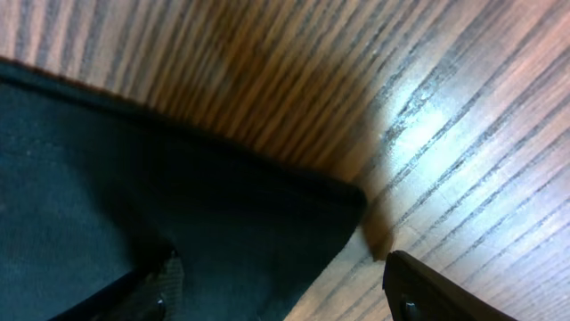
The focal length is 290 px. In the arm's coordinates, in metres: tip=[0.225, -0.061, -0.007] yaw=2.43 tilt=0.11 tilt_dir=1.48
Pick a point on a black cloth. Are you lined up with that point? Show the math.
Black cloth: pixel (121, 182)
Going straight down, the gripper lands at: (281, 259)
Offset right in the image ≈ -0.044 m
Offset up in the image ≈ 0.032 m
Image right, in the arm's axes = (cos(yaw), sin(yaw)) = (cos(2.43), sin(2.43)) = (-0.757, 0.653)
Image up, in the arm's axes = (-sin(yaw), cos(yaw)) = (-0.653, -0.757)
Move = offset right · image right + offset up · image up = -0.044 · (-0.757, 0.653) + 0.032 · (-0.653, -0.757) = (0.012, -0.053) m
Goal = tip + move = (0.225, -0.061) + (0.012, -0.053) = (0.237, -0.114) m
Length of the move = √(0.012² + (-0.053)²) = 0.054 m
Lined up (within 0.02 m)? 0.054 ≥ 0.02, so no
